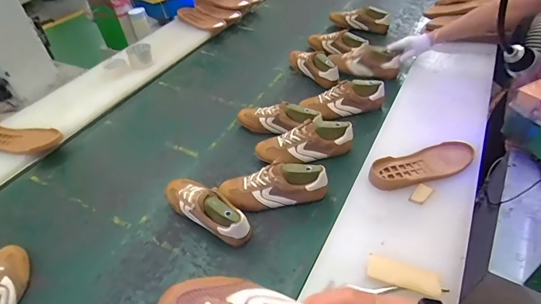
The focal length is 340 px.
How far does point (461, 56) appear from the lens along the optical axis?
117.8 cm

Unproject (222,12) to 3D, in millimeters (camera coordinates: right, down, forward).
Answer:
(-232, -668, 1642)

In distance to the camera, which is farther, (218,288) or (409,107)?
(409,107)

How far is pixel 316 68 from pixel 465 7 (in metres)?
0.686

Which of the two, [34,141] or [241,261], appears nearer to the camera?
[241,261]

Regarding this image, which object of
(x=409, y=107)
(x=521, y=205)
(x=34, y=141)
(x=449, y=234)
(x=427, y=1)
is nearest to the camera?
(x=449, y=234)

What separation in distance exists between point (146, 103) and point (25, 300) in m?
0.706

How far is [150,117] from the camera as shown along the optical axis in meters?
1.204

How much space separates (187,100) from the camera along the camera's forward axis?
1.239m

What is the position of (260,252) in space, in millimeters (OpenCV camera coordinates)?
(-22, 216, 735)

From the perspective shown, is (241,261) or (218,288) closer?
(218,288)

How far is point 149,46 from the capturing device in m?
1.347

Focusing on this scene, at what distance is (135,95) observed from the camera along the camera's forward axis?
1212mm

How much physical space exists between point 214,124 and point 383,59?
63.3 cm

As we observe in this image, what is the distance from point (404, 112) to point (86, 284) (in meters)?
1.020

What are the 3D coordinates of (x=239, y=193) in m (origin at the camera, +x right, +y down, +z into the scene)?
(-0.072, 0.097, 0.810)

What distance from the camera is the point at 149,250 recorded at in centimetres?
76.9

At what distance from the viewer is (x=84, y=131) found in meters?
1.081

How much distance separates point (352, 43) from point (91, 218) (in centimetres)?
106.7

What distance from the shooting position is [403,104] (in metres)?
1.128

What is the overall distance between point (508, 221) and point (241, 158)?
67.2cm

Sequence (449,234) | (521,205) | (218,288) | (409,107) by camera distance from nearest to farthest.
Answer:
(218,288) → (449,234) → (521,205) → (409,107)

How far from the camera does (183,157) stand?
0.971 m
